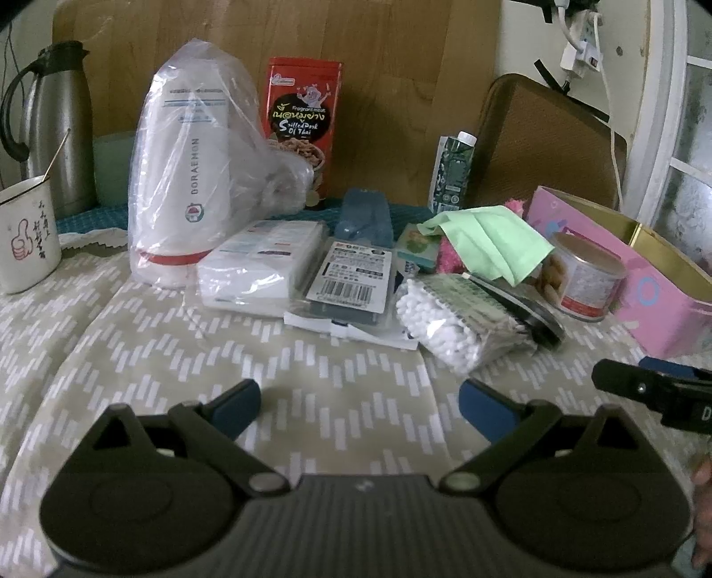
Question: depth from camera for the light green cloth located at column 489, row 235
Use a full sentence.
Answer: The camera's distance to the light green cloth located at column 489, row 235 comes out to 23 centimetres.

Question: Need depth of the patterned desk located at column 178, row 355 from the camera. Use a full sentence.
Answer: Judging by eye, the patterned desk located at column 178, row 355 is 16 centimetres from the camera.

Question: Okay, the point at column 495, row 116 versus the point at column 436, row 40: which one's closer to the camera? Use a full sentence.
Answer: For the point at column 495, row 116 versus the point at column 436, row 40, closer to the camera is the point at column 436, row 40.

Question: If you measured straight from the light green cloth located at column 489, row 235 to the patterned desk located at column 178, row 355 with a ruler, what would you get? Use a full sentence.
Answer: The distance from the light green cloth located at column 489, row 235 to the patterned desk located at column 178, row 355 is 22 centimetres.

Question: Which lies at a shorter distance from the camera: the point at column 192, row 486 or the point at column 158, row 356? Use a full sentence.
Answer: Weighing the point at column 192, row 486 against the point at column 158, row 356 for camera distance, the nearer is the point at column 192, row 486.

